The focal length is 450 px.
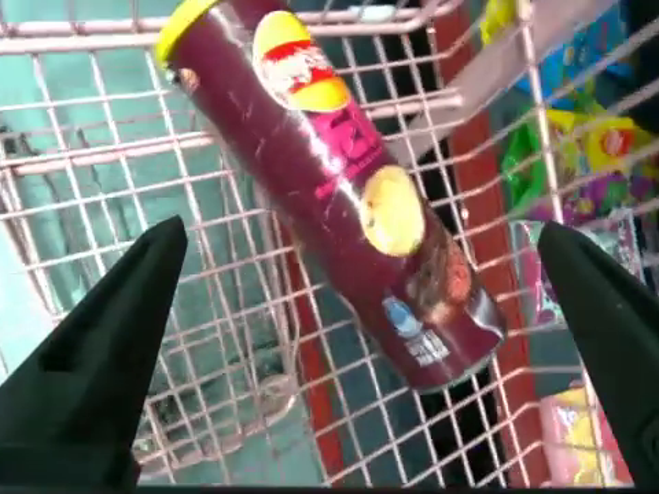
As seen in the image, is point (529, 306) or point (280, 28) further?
point (529, 306)

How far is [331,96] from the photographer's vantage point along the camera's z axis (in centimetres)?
18.7

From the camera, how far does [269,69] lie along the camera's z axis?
0.599ft

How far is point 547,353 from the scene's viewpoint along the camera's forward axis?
41.0 centimetres

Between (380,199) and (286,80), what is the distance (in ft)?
0.206

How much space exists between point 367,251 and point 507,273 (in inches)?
10.29

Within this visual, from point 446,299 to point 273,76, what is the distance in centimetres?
11.8

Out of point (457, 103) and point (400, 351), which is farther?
point (457, 103)

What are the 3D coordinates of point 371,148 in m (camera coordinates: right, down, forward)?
(0.018, -0.041, 0.186)

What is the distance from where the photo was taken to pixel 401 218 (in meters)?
0.182

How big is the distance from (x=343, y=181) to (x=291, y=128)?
0.031 meters

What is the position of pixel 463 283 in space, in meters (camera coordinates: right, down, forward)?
(0.059, 0.016, 0.193)

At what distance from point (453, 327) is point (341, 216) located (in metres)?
0.068

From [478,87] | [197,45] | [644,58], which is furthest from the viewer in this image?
[644,58]

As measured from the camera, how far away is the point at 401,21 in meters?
0.308

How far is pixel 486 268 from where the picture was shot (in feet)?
1.331

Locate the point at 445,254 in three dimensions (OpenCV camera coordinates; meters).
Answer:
(0.050, 0.003, 0.191)

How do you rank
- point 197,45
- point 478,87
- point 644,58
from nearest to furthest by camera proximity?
point 197,45 < point 478,87 < point 644,58

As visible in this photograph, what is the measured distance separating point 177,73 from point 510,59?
0.189 m

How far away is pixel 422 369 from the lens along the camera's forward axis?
0.199 m

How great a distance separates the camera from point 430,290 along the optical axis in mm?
187

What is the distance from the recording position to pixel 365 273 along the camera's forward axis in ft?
0.611
